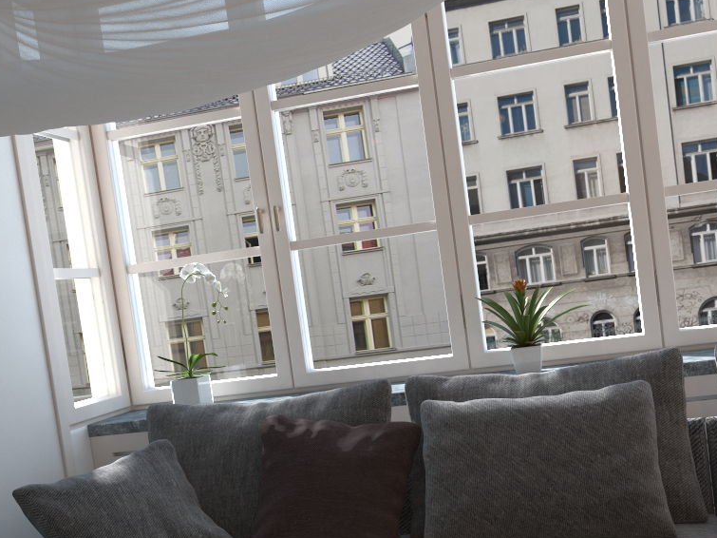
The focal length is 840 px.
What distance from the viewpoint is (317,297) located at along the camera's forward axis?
2439 inches

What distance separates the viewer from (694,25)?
2.88 m

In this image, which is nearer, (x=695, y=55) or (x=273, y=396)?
(x=273, y=396)

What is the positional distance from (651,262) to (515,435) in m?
1.01

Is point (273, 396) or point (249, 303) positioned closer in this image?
point (273, 396)

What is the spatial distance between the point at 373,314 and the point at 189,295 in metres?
14.3

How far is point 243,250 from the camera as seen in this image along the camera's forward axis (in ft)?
10.8

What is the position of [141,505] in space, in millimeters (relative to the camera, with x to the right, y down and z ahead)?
(-608, 663, 2347)

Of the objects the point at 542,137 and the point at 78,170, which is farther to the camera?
the point at 542,137

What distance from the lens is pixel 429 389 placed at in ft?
8.23

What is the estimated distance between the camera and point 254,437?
8.41 feet

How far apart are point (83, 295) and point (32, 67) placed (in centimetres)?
3813

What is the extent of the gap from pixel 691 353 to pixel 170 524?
178cm

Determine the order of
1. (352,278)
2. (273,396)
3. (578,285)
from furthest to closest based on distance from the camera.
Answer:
(352,278), (578,285), (273,396)

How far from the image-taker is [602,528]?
2.08 m

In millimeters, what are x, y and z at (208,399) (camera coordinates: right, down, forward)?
(-557, 486, 3127)

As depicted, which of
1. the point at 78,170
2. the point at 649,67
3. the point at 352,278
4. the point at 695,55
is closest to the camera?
the point at 649,67

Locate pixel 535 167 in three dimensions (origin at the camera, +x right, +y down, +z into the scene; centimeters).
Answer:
(1206, -688, 5750)

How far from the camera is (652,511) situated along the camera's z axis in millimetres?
2057

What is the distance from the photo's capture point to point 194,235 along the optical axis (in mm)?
64163

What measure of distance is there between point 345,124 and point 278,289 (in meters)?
58.8

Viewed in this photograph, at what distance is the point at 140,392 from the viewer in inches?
133

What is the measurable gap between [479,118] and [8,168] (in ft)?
189
